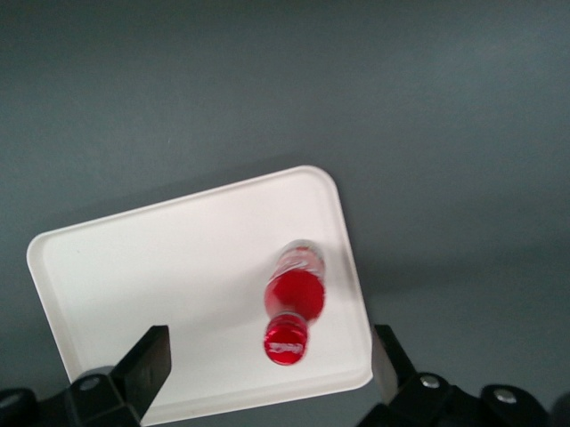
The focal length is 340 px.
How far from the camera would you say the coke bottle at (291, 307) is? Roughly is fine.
10 in.
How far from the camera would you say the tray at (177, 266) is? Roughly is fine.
16 in.
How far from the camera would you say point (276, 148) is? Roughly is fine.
15 in.
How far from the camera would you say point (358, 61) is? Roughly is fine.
14 in.
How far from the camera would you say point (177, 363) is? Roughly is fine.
16 in.
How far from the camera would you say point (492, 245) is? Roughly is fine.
15 in.
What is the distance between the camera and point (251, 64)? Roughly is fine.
14 in.
